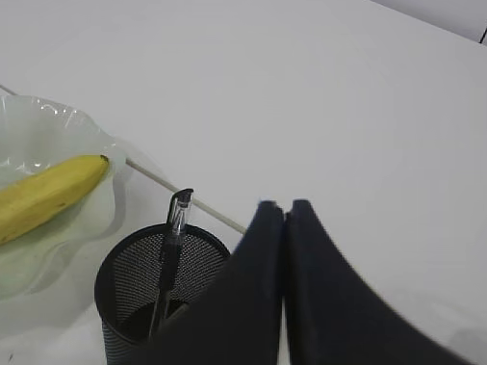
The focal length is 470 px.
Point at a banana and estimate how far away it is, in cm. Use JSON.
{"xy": [30, 199], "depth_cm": 39.1}
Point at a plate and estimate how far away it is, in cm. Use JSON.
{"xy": [36, 119], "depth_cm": 46.0}
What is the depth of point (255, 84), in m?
0.64
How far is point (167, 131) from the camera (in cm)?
54.0
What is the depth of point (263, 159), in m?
0.53
